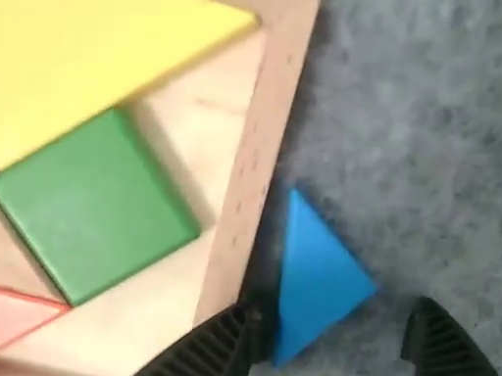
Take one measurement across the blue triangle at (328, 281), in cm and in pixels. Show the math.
Actual span ≈ 2.4 cm
Edge pixels: (282, 277), (375, 287)
Span in the image = √((375 - 282)² + (287 - 277)²) = 94 px
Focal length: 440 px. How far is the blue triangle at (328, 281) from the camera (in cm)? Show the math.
Distance = focal length × actual span / span in the image = 440 × 2.4 / 94 = 11.2 cm
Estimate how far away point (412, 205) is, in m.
0.12
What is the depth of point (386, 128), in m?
0.11
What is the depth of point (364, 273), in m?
0.11
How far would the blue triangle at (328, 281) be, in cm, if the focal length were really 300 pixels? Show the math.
Distance = focal length × actual span / span in the image = 300 × 2.4 / 94 = 7.7 cm
